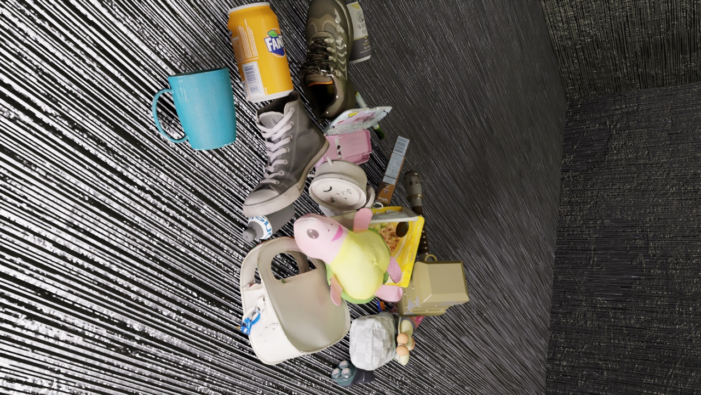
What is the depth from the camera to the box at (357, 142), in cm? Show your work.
Opposite edges: (316, 169), (391, 107)
True size parallel to the image plane ≈ 19.6 cm
Size in the image = √((391 - 316)² + (169 - 107)²) = 97 px
Focal length ≈ 500 px
Distance = focal length · true size / size in the image = 500 · 19.6 / 97 = 101.0 cm
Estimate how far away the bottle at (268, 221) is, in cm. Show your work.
Opposite edges: (242, 233), (293, 216)
True size parallel to the image plane ≈ 8.8 cm
Size in the image = √((293 - 242)² + (233 - 216)²) = 54 px
Distance = focal length · true size / size in the image = 500 · 8.8 / 54 = 81.5 cm
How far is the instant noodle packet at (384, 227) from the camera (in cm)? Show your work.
Opposite edges: (338, 215), (407, 287)
True size parallel to the image plane ≈ 19.6 cm
Size in the image = √((407 - 338)² + (287 - 215)²) = 100 px
Distance = focal length · true size / size in the image = 500 · 19.6 / 100 = 98.0 cm
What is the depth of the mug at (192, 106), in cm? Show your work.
Opposite edges: (151, 109), (235, 109)
True size parallel to the image plane ≈ 11.6 cm
Size in the image = 235 - 151 = 84 px
Distance = focal length · true size / size in the image = 500 · 11.6 / 84 = 69.0 cm
